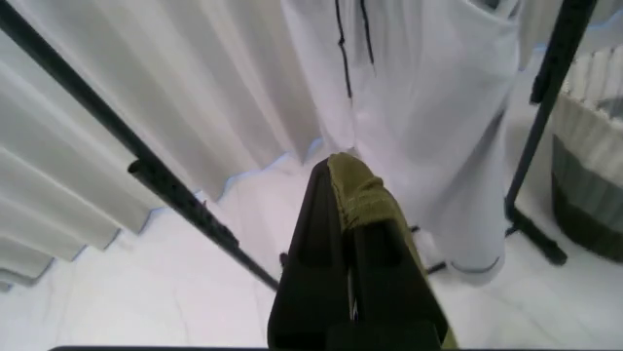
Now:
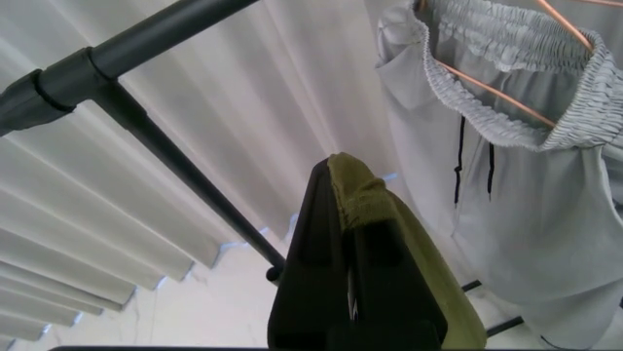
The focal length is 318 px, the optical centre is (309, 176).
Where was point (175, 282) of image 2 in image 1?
[99, 251]
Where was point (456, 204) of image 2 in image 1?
[351, 99]
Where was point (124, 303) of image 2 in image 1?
[36, 277]
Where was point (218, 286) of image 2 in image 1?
[145, 253]
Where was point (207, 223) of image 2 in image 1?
[133, 184]
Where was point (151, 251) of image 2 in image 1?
[66, 213]
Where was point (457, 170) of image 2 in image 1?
[340, 43]
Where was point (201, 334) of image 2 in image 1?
[122, 304]
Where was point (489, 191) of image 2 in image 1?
[372, 61]
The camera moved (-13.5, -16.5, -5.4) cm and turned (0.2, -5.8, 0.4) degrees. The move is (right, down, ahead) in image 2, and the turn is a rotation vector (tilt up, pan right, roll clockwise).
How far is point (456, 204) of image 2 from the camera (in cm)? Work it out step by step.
Match in image 1: (351, 99)
Lens distortion: small
Corrected for the turn = (351, 99) rotated by (-0.2, 5.8, -0.4) degrees = (384, 98)
Disparity in y = 98 - 204 = -106 px
Pixels from centre = 98 - 176 = -78 px
Depth = (focal length * move down - pixels from centre * move ahead) / disparity = (318 * (-16.5) - (-78) * (-5.4)) / (-106) = (-5247 - 421.2) / (-106) = -5668.2 / (-106) = 53.5 cm
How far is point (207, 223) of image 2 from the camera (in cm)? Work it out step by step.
Match in image 1: (133, 184)
Lens distortion: small
Corrected for the turn = (133, 184) rotated by (-0.2, 5.8, -0.4) degrees = (173, 186)
Disparity in y = 186 - 223 = -37 px
Pixels from centre = 186 - 176 = 10 px
Depth = (focal length * move down - pixels from centre * move ahead) / disparity = (318 * (-16.5) - 10 * (-5.4)) / (-37) = (-5247 - (-54)) / (-37) = -5193 / (-37) = 140.4 cm
